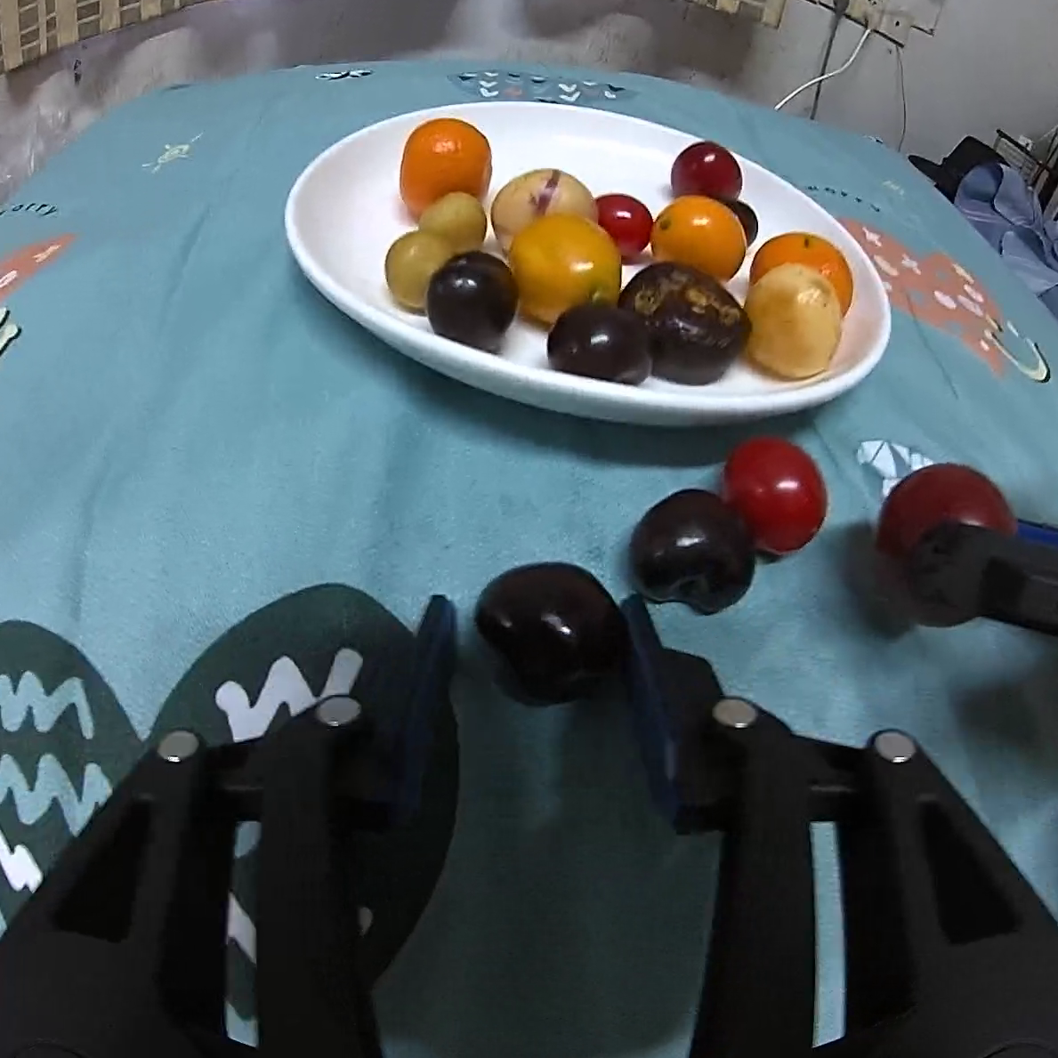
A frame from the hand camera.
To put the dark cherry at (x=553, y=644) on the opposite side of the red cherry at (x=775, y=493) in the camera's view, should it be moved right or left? right
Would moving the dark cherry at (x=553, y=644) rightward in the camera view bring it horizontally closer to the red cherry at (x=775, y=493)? yes
